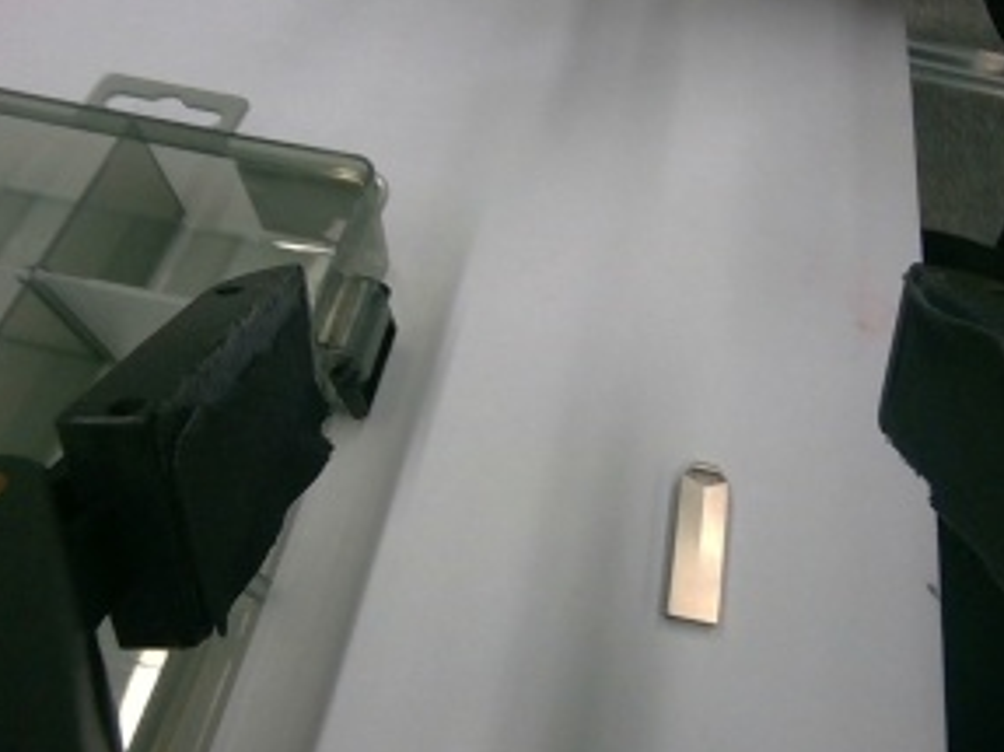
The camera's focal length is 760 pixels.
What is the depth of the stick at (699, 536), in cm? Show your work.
Real size ≈ 3.7 cm
Edge pixels: (691, 620), (707, 467)
Size in pixels = √((707 − 691)² + (620 − 467)²) = 154 px
Distance from the camera = focal length × real size ÷ size in pixels = 760 × 3.7 ÷ 154 = 18.3 cm
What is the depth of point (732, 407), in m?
0.20
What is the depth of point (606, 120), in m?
0.25
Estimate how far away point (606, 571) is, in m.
0.18
